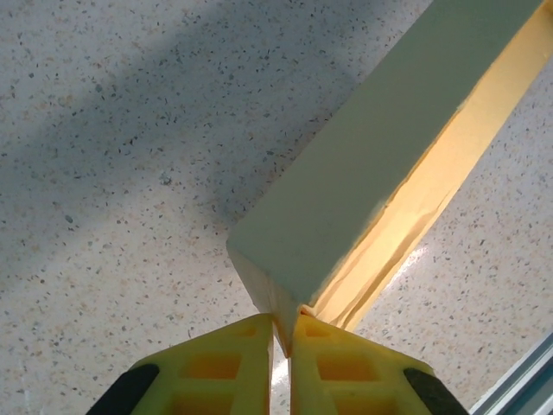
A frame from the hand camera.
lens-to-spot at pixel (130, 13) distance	22 centimeters
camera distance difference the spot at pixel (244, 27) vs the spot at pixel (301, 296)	15 centimeters
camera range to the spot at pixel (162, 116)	22 centimeters
